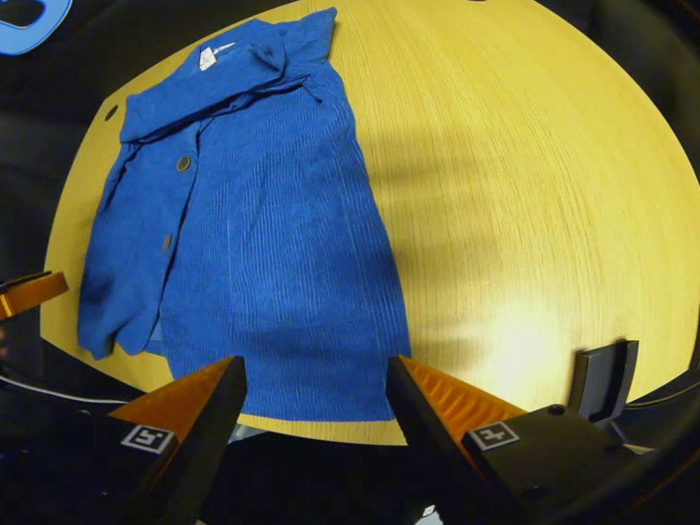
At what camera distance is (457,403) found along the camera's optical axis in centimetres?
10.0

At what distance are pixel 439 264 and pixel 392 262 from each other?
0.116ft

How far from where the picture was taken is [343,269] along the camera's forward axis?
22.2 centimetres

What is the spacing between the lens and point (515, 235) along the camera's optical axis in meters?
0.200

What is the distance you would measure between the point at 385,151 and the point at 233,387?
23.1 centimetres

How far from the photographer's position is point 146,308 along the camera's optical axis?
26.3 centimetres

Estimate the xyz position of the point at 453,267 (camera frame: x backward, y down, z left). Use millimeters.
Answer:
(-209, 5, -76)

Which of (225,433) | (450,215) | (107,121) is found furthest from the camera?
(107,121)

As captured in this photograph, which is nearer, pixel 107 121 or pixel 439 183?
pixel 439 183

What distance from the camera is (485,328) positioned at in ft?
0.634

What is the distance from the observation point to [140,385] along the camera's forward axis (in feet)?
0.888

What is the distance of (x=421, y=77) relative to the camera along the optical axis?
25.4 centimetres

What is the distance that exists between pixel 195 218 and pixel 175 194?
2.18 inches

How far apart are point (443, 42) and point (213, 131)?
0.317 m

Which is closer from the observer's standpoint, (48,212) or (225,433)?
(225,433)

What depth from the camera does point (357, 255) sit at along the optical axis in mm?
221

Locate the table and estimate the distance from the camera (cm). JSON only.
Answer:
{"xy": [546, 210], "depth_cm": 19.5}

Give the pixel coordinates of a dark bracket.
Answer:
[602,380]

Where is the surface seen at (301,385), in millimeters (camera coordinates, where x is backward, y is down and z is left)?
(-211, 108, 34)
